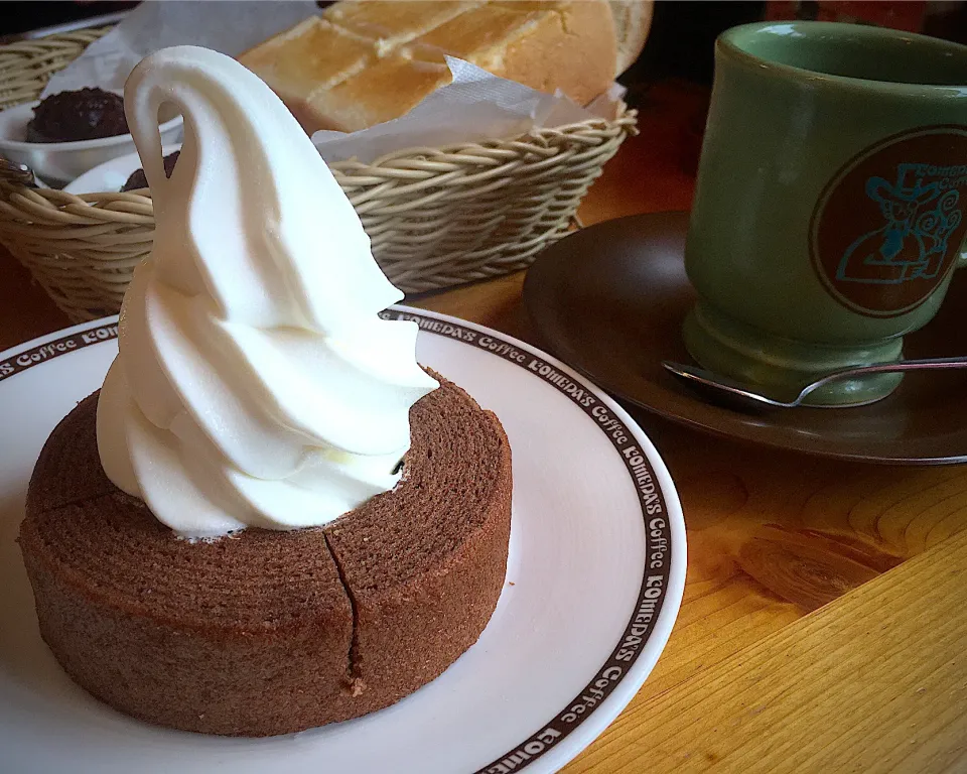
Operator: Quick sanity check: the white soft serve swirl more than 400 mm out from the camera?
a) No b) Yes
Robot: a
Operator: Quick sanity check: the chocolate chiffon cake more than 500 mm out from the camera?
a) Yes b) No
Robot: b
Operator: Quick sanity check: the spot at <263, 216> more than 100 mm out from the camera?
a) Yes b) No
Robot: a
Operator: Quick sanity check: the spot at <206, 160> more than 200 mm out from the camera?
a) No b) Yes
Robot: b
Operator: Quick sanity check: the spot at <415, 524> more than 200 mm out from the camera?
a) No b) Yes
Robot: b
